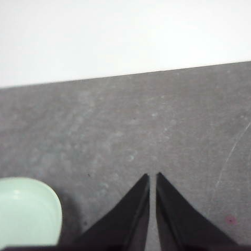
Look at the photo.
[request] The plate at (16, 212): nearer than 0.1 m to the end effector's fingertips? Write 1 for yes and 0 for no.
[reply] 0
